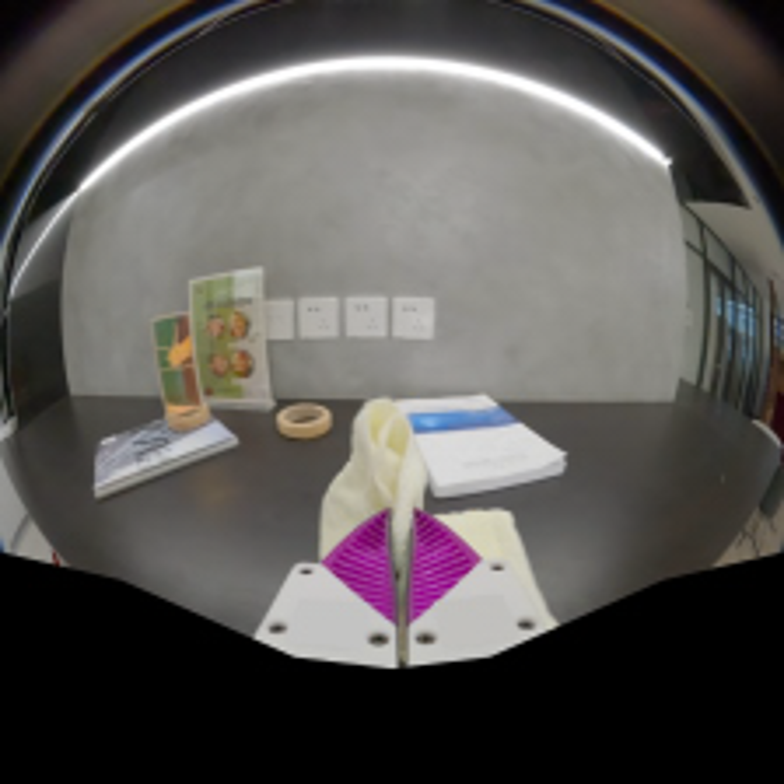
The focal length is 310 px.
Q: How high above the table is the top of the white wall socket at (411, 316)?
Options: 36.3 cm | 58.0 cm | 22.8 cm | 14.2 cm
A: 22.8 cm
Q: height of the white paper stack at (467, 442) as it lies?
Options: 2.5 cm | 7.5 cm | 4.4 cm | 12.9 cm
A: 2.5 cm
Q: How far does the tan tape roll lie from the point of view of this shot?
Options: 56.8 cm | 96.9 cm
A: 56.8 cm
